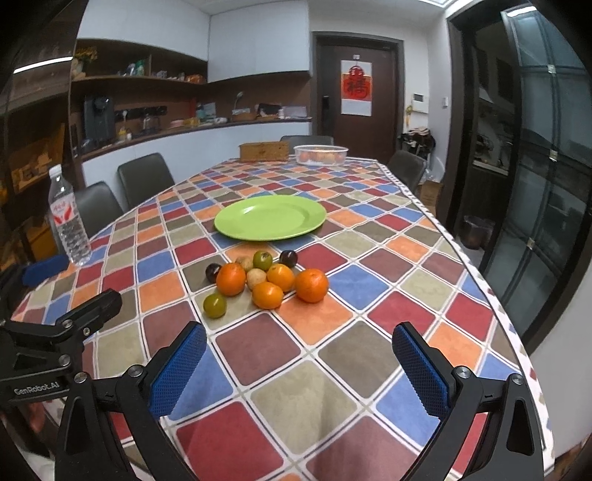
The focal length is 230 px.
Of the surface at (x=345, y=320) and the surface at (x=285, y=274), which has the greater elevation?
The surface at (x=285, y=274) is higher.
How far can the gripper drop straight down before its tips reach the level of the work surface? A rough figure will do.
I'd estimate 4 in.
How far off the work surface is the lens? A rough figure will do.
The camera is at 7 in.
